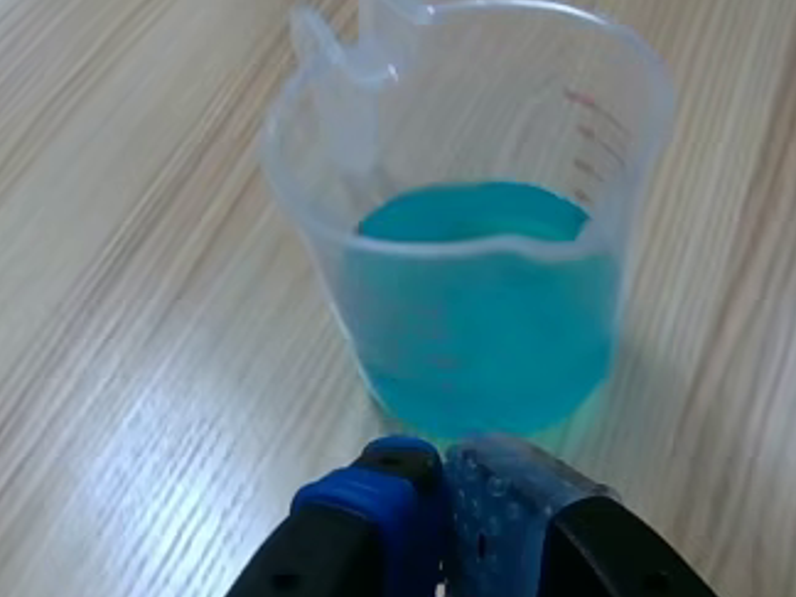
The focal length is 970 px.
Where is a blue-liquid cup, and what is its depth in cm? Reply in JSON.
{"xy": [460, 158], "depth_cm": 27.5}
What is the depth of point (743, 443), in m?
0.267
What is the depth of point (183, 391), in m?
0.293
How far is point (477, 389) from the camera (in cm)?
24.7
